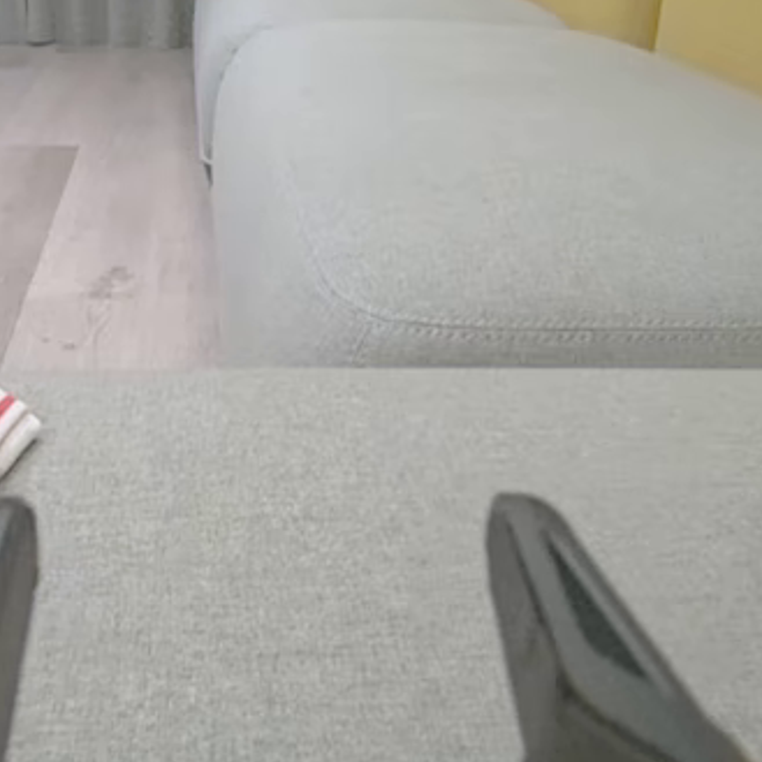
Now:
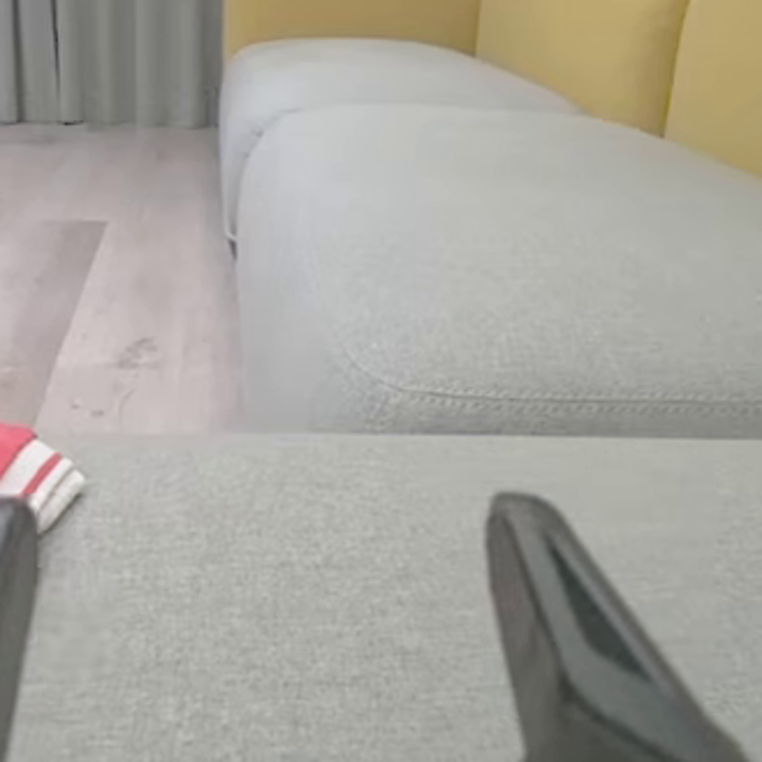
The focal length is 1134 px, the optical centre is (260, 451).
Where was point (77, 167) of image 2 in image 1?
[48, 90]
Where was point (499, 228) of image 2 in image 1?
[485, 146]
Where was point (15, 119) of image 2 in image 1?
out of view
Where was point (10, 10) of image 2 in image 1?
out of view
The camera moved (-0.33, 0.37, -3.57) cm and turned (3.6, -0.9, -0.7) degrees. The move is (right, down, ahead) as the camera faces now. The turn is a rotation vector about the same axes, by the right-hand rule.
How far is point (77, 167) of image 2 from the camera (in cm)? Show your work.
Match in image 1: (48, 90)
Lens distortion: small
Without the rotation = (48, 90) rotated by (-3.6, 0.9, 0.7) degrees = (74, 166)
Shift in x = 74 - 77 = -3 px, too small to triangulate
Depth ~ 294.4 cm
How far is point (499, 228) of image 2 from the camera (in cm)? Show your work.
Match in image 1: (485, 146)
Lens distortion: small
Without the rotation = (485, 146) rotated by (-3.6, 0.9, 0.7) degrees = (503, 223)
Shift in y = 223 - 228 = -5 px, too small to triangulate
Depth ~ 88.3 cm
